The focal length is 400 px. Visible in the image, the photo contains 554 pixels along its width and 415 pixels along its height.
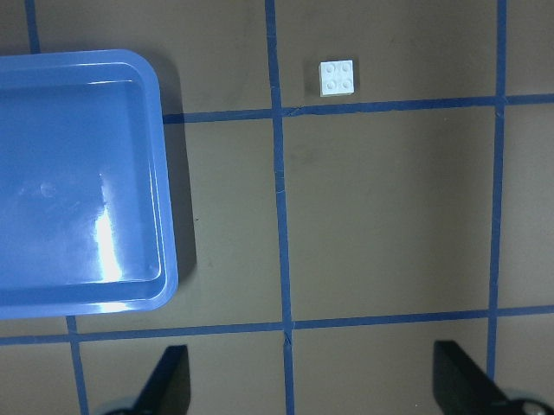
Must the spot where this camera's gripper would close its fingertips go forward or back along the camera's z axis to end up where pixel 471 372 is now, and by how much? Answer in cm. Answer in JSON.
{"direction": "back", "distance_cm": 4.0}

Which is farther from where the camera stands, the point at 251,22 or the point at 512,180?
the point at 512,180

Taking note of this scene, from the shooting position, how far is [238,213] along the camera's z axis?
44.2cm

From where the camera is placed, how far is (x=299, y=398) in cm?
48.2

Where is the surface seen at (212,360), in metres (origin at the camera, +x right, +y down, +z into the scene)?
(-0.078, 0.180, 0.472)

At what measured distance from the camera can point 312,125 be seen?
1.405ft

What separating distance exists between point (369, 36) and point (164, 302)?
0.349m

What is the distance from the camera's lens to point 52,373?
0.472m

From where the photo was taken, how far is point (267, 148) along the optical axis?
43.1 centimetres

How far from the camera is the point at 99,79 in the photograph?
411 millimetres

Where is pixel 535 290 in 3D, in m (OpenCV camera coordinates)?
(0.297, 0.097, 0.464)

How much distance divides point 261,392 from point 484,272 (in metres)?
0.294

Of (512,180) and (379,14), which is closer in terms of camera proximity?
(379,14)

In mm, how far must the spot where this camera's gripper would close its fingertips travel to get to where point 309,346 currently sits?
329

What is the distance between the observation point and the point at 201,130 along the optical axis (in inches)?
16.81

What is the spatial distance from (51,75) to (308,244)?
31.5 cm

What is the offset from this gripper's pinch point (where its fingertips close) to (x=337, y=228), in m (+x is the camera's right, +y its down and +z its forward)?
(0.053, -0.034, 0.287)

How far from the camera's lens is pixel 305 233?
44.8 centimetres

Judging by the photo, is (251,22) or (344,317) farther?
(344,317)

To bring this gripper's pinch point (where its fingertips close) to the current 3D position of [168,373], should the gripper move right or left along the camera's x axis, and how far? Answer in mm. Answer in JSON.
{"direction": "left", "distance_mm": 46}

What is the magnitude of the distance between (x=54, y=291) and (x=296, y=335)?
276 mm

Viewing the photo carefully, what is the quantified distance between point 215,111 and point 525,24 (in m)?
0.334

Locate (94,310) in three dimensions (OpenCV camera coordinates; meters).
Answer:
(-0.196, 0.110, 0.427)

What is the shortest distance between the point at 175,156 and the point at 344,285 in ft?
0.778

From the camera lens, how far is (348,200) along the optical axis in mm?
442
